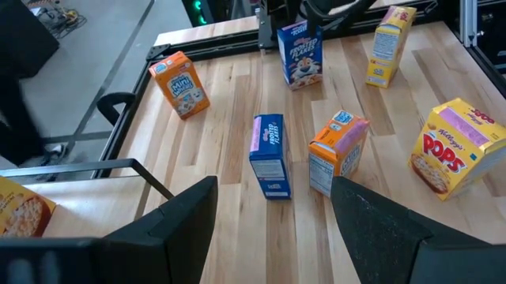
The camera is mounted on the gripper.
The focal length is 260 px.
fingertip distance (the blue cereal box at pixel x=269, y=152) (centimeters): 20.3
TCP approach distance the yellow cereal box at pixel x=461, y=143 (centimeters): 17.1
required lateral move for the yellow cereal box at pixel x=461, y=143: right
